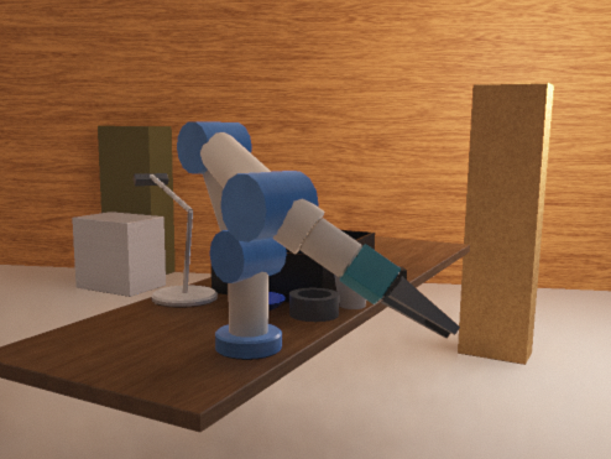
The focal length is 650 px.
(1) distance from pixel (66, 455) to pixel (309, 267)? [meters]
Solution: About 1.19 m apart.
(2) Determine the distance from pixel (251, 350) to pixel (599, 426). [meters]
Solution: The distance is about 1.78 m.
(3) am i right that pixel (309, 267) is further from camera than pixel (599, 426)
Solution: no
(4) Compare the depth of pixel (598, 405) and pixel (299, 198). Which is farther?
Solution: I'd go with pixel (598, 405).
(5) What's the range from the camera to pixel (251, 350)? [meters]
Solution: Pixel (251, 350) sits about 1.15 m away.
